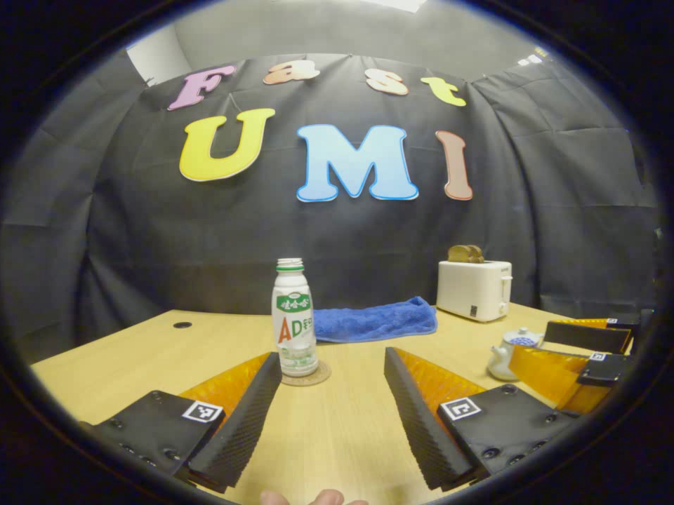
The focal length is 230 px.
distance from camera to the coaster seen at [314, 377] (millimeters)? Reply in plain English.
The camera is separated from the coaster seen at [314, 377] by 302 millimeters.
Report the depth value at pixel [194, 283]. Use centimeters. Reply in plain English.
The z-distance from the camera to pixel [194, 283] is 61.3 centimeters.
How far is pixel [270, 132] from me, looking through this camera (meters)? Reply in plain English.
The range from the camera to pixel [270, 132] is 0.625 meters.
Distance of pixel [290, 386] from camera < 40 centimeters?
yes
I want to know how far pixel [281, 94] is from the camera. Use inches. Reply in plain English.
The camera is separated from pixel [281, 94] by 24.6 inches.
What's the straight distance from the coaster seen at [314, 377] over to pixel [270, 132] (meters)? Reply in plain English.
The real-world distance between the coaster seen at [314, 377] and pixel [270, 132] is approximately 0.777 meters.
